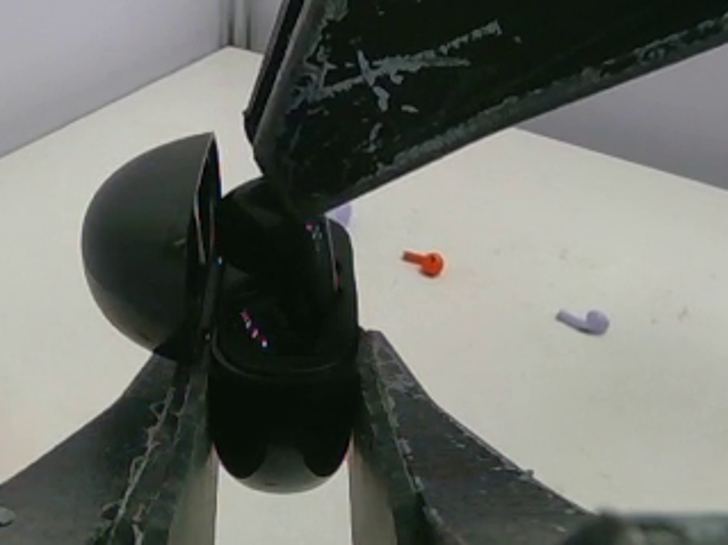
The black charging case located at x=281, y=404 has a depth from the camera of 12 cm.
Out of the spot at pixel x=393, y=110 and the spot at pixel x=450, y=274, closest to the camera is the spot at pixel x=393, y=110.
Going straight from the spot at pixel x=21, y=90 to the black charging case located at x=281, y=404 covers 72 cm.
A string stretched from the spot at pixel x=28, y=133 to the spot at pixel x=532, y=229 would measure 45 cm.
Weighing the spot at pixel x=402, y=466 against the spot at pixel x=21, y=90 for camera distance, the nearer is the spot at pixel x=402, y=466.
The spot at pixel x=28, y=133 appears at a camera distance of 78 cm.
